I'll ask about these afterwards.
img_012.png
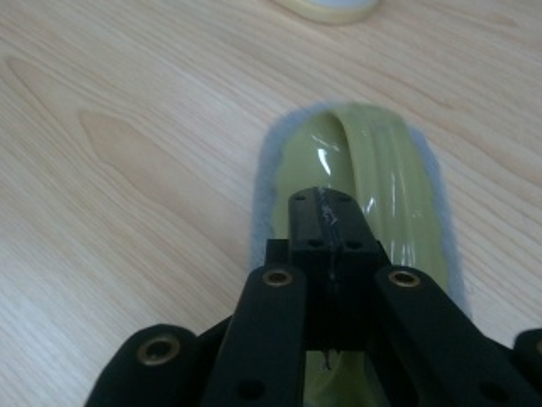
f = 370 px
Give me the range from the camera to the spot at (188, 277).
0.150m.

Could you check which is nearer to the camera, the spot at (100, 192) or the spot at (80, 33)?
The spot at (100, 192).

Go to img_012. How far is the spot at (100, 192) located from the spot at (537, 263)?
0.197m.

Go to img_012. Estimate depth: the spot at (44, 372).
0.132m.

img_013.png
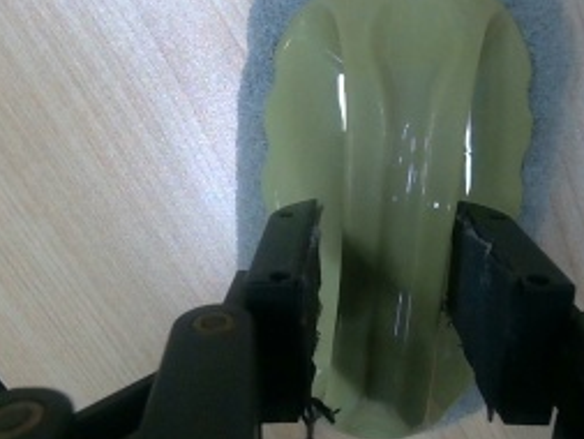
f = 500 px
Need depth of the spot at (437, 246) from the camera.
0.092m.

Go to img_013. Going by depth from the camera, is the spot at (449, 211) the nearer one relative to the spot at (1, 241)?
Yep.

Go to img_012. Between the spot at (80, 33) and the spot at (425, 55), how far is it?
0.201m.

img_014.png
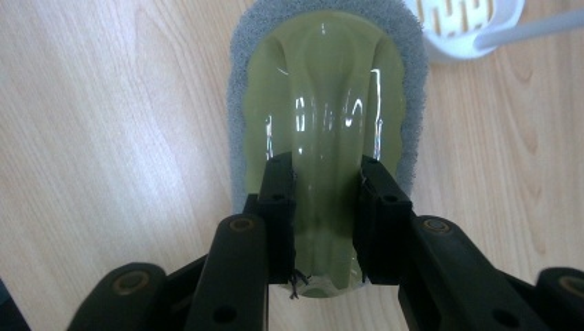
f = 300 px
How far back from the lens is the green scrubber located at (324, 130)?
0.091m.

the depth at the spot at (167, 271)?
0.187m.

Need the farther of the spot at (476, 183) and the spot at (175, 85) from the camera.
The spot at (476, 183).

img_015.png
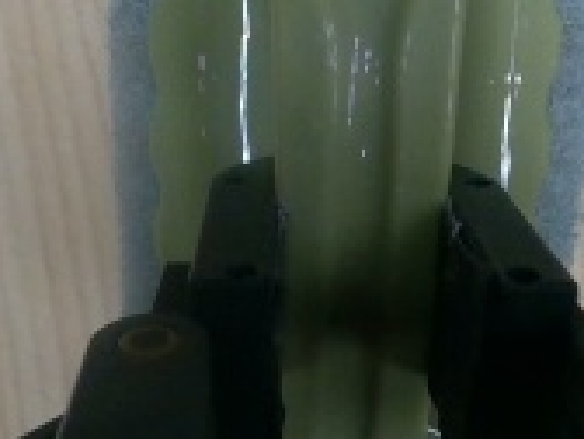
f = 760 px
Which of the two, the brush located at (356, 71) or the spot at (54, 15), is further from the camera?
The spot at (54, 15).

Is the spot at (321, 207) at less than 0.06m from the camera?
Nope.

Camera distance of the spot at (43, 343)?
0.193m.

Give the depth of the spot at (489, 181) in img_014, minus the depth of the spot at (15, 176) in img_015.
0.030m.

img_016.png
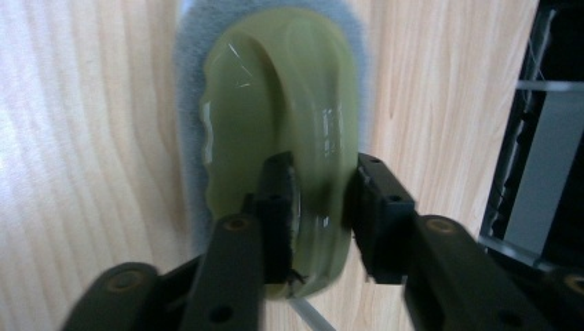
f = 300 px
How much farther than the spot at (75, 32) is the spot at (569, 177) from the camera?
1.368m.

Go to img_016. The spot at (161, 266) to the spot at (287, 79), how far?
0.117m.

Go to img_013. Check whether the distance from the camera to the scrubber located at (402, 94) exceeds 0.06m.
Yep.

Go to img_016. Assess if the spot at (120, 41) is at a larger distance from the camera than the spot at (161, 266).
Nope.

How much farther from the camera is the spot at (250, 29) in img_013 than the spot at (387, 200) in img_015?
0.044m.

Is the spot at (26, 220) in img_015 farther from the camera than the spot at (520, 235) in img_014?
Nope.

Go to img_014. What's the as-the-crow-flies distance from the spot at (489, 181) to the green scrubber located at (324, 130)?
0.179m.

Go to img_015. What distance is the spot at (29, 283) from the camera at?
0.188m.

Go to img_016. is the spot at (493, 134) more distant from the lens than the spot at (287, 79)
Yep.

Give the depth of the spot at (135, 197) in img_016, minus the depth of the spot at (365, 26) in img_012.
-0.091m.

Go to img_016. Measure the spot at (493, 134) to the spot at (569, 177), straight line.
1.658m.

